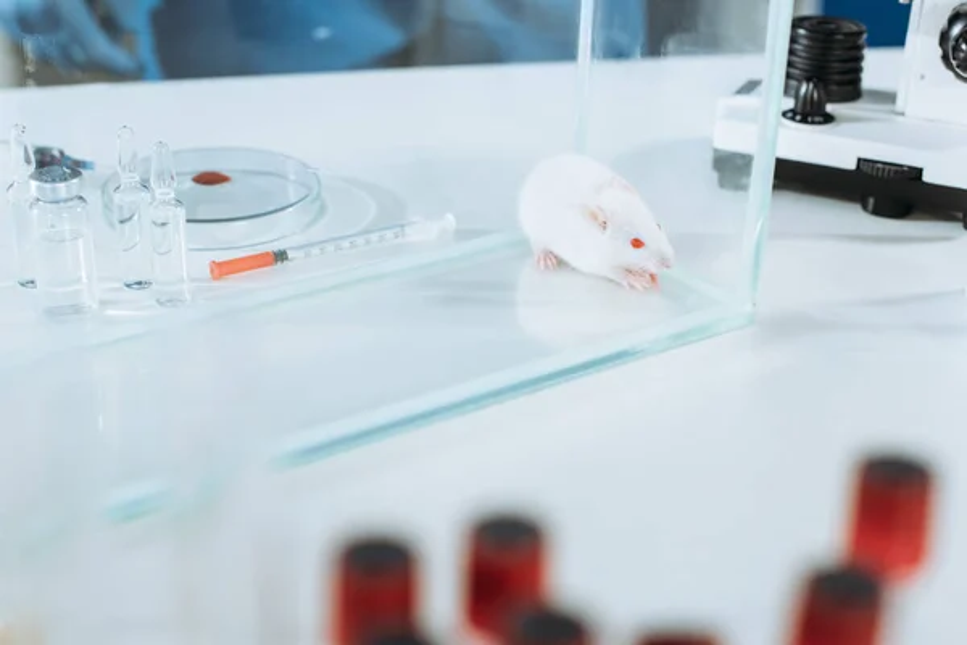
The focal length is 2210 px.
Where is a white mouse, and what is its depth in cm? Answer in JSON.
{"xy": [592, 223], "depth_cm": 94.7}
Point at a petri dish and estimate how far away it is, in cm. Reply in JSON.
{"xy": [239, 195], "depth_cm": 102.9}
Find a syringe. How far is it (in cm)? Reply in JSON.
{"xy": [334, 245], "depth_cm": 98.9}
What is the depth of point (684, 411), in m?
0.866
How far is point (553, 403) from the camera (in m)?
0.869
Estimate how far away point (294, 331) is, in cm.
90.9
